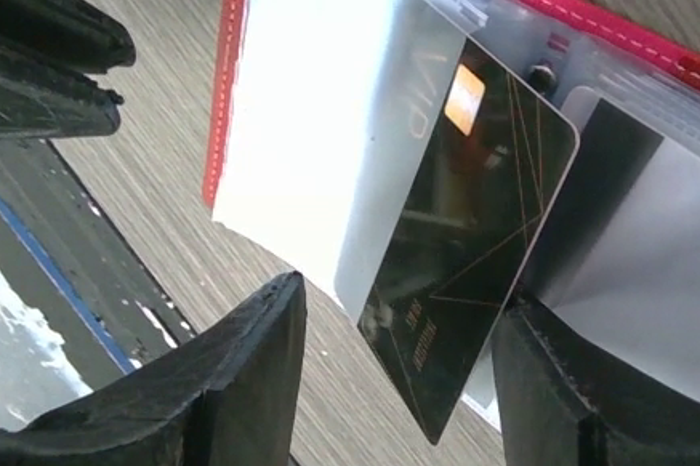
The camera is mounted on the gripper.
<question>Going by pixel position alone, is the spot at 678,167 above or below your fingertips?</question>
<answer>above</answer>
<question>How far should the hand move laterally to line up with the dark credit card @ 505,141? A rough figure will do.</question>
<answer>right: 2 centimetres</answer>
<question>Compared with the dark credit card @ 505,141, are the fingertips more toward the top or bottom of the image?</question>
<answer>bottom</answer>
